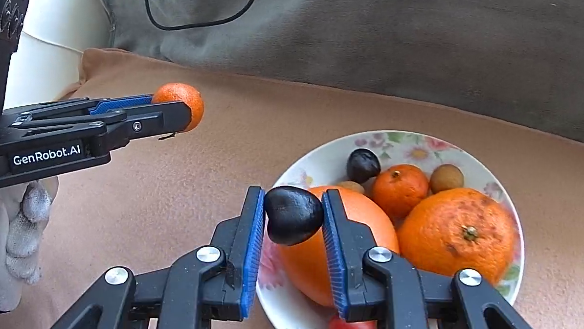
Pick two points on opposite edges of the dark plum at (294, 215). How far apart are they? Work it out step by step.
Real size ≈ 2.2 cm
Edge pixels: (290, 186), (298, 244)
Apparent size = √((298 - 290)² + (244 - 186)²) = 59 px
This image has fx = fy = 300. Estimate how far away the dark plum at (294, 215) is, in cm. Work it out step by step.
Distance from the camera = focal length · real size / apparent size = 300 · 2.2 / 59 = 11.2 cm
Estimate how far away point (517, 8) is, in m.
0.17
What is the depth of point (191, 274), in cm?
6.6
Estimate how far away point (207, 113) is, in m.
0.32
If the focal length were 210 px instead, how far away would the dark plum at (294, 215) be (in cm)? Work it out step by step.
Distance from the camera = focal length · real size / apparent size = 210 · 2.2 / 59 = 7.8 cm
